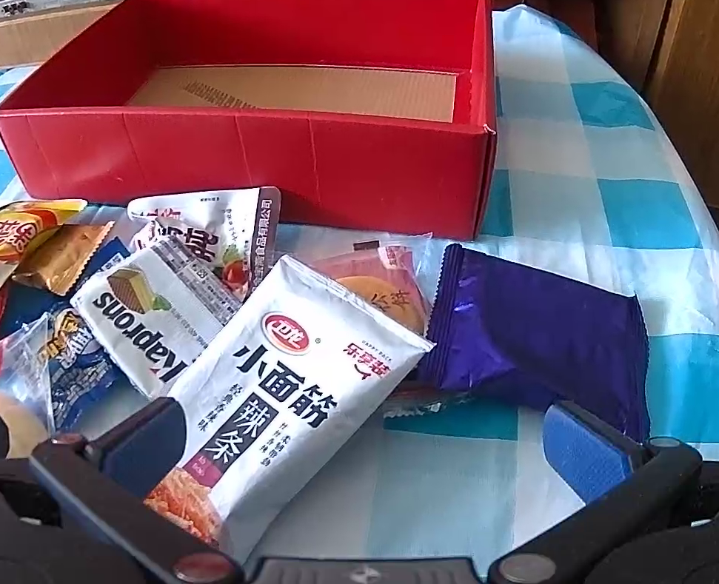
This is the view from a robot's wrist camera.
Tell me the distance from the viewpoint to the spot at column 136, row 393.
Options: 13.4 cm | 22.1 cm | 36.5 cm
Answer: 22.1 cm
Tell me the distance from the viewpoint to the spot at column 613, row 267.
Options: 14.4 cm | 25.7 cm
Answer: 25.7 cm
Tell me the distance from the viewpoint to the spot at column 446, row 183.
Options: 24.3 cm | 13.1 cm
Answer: 24.3 cm
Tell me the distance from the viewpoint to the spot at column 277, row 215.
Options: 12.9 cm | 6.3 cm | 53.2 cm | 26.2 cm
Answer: 26.2 cm
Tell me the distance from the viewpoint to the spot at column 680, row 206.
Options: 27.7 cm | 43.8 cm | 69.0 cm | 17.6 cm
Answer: 27.7 cm
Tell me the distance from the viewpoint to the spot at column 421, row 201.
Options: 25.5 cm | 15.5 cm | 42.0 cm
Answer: 25.5 cm
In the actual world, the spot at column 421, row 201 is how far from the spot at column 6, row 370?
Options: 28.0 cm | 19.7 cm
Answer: 19.7 cm
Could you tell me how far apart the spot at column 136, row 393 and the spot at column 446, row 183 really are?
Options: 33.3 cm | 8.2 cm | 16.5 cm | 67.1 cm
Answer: 16.5 cm
